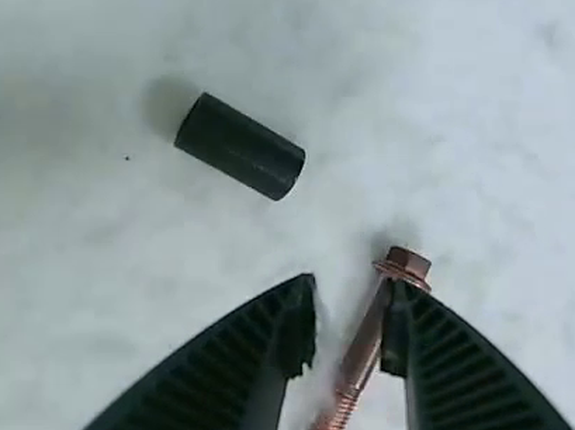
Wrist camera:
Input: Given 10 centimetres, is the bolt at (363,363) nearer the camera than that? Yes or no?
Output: No.
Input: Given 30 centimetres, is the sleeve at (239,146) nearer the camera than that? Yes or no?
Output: Yes.
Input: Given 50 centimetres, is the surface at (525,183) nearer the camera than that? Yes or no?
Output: Yes.
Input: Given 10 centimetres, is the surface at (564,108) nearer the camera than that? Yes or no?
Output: No.
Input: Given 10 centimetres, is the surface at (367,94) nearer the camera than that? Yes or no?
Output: No.
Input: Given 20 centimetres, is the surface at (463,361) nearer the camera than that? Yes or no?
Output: Yes.
